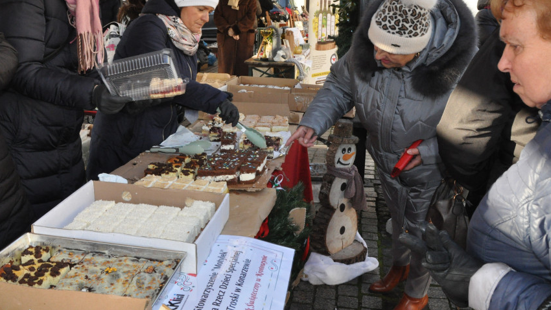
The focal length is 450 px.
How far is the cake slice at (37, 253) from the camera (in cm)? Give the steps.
Endpoints: (20, 255), (50, 252)
Real size ≈ 9.5 cm
Size in pixels = √((50 − 20)² + (255 − 252)²) = 30 px
Distance from the camera = focal length × real size / size in pixels = 450 × 9.5 / 30 = 142.5 cm
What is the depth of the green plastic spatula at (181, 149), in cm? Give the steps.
Endpoints: (149, 151), (212, 142)
Real size ≈ 39.2 cm
Size in pixels = √((212 − 149)² + (151 − 142)²) = 64 px
Distance from the camera = focal length × real size / size in pixels = 450 × 39.2 / 64 = 275.6 cm
